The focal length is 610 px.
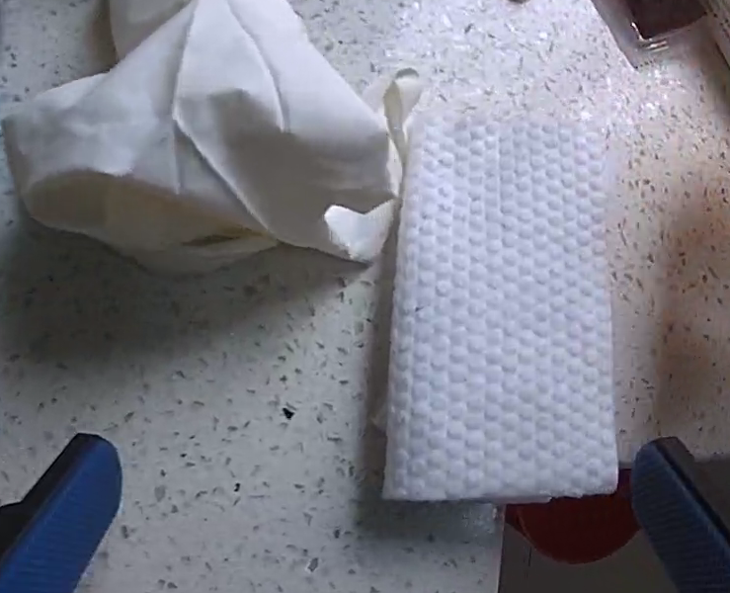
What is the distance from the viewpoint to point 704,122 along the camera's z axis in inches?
6.85

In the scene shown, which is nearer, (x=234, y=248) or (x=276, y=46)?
(x=276, y=46)

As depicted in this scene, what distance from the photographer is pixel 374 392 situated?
0.14m

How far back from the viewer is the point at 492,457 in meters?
0.13

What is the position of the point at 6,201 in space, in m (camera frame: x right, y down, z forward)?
(-0.092, -0.023, 0.133)

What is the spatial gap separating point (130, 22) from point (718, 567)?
0.491ft

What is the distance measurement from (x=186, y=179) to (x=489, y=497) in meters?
0.09

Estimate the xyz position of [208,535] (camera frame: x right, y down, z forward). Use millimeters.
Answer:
(-37, 57, 132)

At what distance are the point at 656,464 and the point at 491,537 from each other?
5.9 cm

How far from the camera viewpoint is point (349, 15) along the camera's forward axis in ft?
0.51

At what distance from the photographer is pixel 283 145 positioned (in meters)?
0.10

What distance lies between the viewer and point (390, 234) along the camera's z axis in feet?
0.49

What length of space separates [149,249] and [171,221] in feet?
0.07

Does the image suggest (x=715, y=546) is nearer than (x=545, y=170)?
Yes

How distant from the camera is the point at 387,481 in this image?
0.13 meters

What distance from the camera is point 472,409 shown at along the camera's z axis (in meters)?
0.13

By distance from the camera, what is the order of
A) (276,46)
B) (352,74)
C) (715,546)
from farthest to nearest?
(352,74), (276,46), (715,546)

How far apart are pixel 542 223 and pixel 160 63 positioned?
9.4 cm

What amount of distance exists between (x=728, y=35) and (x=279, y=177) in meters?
0.17

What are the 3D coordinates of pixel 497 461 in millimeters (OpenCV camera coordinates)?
(29, 36, 127)

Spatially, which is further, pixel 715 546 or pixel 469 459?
pixel 469 459

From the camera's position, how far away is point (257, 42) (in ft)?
0.33

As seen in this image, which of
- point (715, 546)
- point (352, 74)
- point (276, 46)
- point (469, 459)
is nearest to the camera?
point (715, 546)
